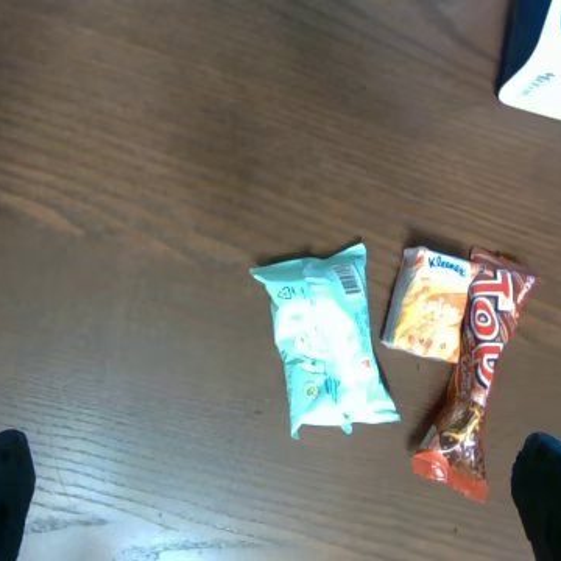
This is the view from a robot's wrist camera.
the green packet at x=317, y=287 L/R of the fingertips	right
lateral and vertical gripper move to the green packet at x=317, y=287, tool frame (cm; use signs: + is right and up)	(3, -8)
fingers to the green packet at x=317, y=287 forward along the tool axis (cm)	23
